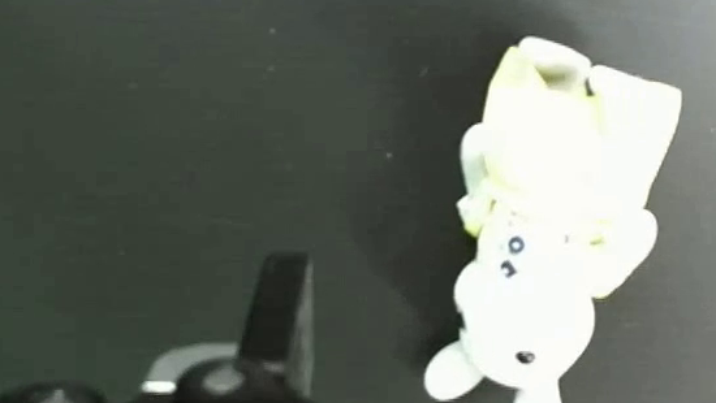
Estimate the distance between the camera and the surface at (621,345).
around 24.8 cm
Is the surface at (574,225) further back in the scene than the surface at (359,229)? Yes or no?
no
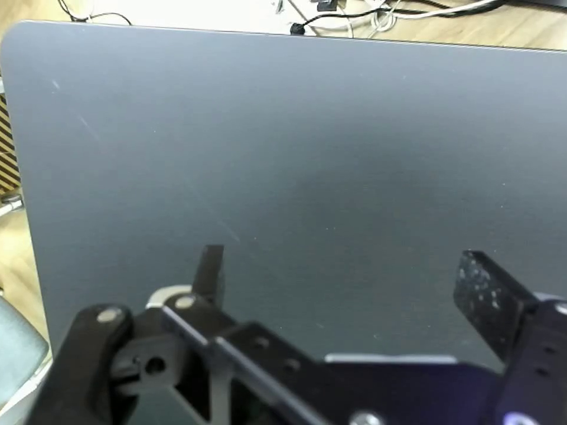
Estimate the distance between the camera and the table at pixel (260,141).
around 48.5 cm
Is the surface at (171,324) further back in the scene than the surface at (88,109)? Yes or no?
no
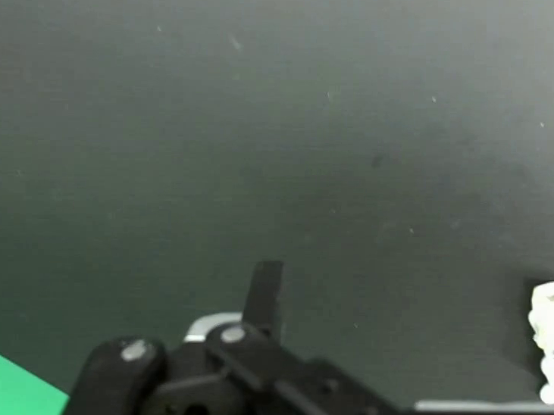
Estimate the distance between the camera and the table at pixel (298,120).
around 36.7 cm
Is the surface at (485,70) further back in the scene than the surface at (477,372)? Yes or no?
no
